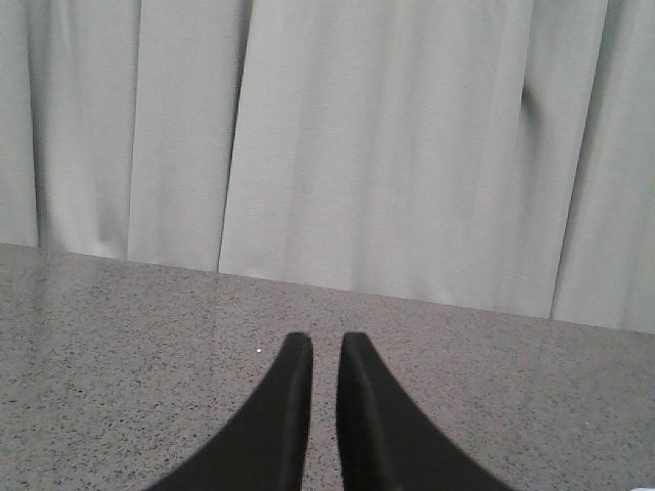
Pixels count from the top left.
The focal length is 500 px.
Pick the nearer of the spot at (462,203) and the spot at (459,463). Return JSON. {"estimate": "spot at (459,463)"}
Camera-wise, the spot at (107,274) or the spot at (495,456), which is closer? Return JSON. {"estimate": "spot at (495,456)"}
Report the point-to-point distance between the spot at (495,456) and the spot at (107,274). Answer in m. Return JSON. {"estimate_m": 0.466}
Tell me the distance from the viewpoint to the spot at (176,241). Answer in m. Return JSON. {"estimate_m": 0.649}
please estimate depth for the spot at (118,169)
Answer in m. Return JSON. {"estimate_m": 0.629}
